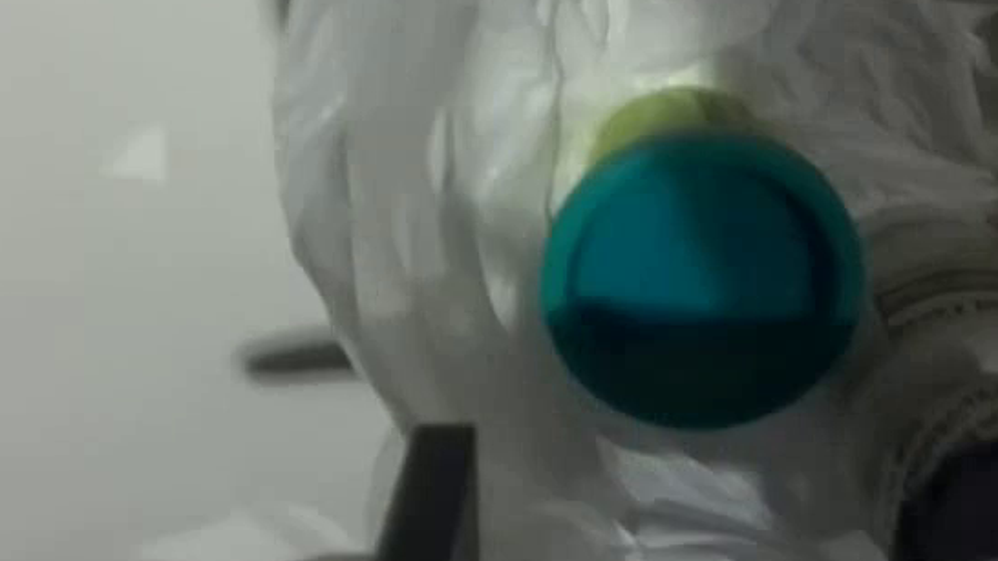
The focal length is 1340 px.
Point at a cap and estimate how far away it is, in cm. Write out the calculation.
Location: (699, 265)
Edge pixels: (541, 280), (863, 280)
Size in pixels = 863 - 541 = 322 px
Real size ≈ 5.0 cm
Distance from the camera = focal length · real size / size in pixels = 1340 · 5.0 / 322 = 20.8 cm
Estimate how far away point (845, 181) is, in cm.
25.4
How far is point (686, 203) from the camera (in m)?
0.21
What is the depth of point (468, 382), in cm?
23.5
